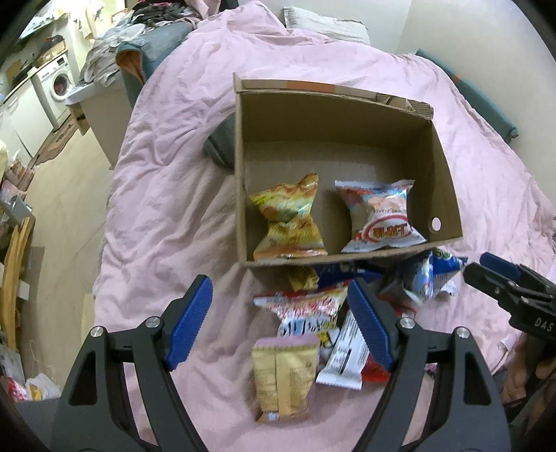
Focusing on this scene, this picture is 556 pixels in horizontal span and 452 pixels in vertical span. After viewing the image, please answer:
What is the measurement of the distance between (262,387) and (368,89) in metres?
0.743

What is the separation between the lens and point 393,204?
23.3 centimetres

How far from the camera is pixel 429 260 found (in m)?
0.195

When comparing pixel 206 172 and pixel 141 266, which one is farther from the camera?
pixel 206 172

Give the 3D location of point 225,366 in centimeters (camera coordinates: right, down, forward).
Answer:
(-5.9, 15.5, 19.0)

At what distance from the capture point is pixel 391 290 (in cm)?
23.5

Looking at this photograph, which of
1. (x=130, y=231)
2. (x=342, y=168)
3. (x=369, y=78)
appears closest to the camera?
(x=130, y=231)

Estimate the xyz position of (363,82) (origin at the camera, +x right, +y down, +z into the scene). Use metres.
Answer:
(0.278, -0.466, 0.555)

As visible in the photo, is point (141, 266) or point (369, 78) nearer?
point (141, 266)

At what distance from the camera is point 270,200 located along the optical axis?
0.236 meters

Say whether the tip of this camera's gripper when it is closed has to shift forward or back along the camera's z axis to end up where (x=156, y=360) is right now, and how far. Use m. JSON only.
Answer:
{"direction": "back", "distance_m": 0.078}

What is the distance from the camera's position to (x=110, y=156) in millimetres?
711

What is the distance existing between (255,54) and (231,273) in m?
0.731

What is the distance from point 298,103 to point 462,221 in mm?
393

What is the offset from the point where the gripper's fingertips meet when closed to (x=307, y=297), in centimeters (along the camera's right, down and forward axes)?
(2.7, 3.7, 6.7)

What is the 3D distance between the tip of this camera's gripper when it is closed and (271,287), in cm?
11.7

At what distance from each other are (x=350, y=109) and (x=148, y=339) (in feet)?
0.952

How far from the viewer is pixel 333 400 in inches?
6.78

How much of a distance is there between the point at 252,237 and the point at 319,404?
21.5cm

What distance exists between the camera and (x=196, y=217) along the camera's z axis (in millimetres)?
278

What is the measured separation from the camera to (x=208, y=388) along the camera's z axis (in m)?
0.171

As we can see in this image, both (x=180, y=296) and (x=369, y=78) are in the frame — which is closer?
(x=180, y=296)

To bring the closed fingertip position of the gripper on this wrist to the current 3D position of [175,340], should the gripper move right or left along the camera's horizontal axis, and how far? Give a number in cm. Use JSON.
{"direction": "left", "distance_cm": 3.9}

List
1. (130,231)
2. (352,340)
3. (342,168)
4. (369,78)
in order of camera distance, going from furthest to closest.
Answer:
(369,78), (342,168), (130,231), (352,340)

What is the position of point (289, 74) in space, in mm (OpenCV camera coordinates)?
(31, -452, 535)

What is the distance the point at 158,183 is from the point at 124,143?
124 millimetres

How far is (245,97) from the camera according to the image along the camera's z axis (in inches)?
8.10
